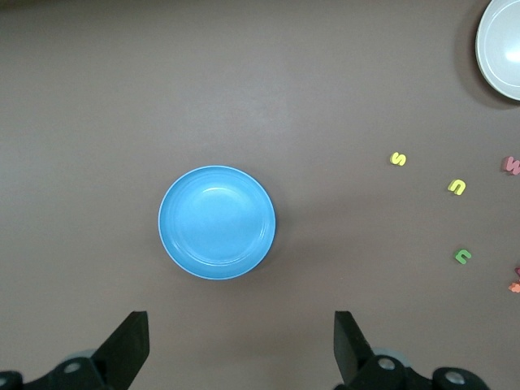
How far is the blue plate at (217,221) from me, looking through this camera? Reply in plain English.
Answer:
I'd estimate 21.6 in.
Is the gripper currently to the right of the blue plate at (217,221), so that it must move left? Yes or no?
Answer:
Yes.
